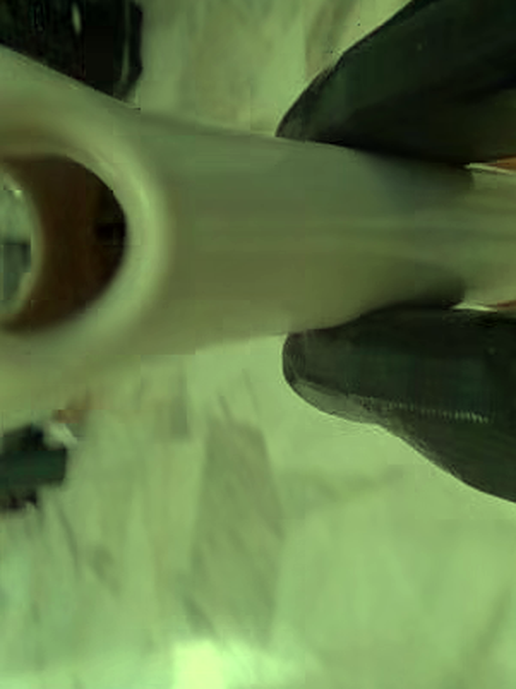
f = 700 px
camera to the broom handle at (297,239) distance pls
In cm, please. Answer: 6.7 centimetres
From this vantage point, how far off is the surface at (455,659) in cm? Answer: 95.7 centimetres
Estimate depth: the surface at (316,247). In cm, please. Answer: 6.9 centimetres
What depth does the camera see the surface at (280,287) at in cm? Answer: 6.8 centimetres
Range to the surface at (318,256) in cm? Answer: 7.0 centimetres
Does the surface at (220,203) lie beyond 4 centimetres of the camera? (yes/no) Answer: yes
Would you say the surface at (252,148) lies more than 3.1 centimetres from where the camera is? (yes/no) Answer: yes
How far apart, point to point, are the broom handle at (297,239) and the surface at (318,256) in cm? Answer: 0.3 centimetres
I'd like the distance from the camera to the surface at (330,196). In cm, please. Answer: 7.1 centimetres
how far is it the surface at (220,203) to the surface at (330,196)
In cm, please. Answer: 1.4 centimetres
